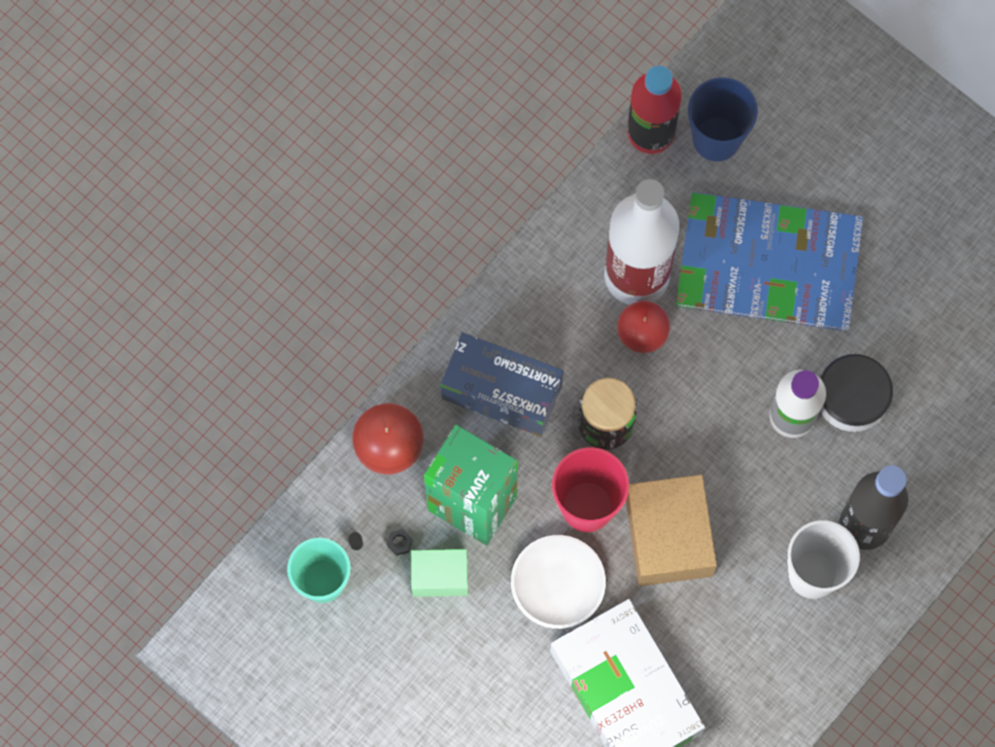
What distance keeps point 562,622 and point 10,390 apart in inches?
47.82

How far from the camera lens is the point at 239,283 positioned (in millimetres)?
4183

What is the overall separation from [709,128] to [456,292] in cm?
85.3

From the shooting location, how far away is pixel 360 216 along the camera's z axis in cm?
420.8

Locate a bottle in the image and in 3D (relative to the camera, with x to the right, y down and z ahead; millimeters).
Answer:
(654, 111), at (177, -296, 3271)

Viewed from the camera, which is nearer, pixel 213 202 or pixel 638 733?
pixel 638 733

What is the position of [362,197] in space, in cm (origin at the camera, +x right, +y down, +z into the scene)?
(-19.6, -25.5, 421.6)

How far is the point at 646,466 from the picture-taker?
130.02 inches

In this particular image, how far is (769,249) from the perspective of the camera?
3358 millimetres

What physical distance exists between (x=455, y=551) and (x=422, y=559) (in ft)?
0.124

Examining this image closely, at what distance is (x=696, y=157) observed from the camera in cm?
339.7

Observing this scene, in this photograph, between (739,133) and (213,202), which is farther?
(213,202)

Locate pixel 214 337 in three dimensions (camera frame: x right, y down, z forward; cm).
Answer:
(-40.7, -5.2, 416.2)

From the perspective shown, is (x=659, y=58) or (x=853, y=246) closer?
(x=853, y=246)

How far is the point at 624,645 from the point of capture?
318.8 centimetres

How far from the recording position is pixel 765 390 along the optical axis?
3325mm

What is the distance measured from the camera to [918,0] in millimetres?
3299

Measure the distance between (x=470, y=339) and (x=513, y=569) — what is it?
0.861ft
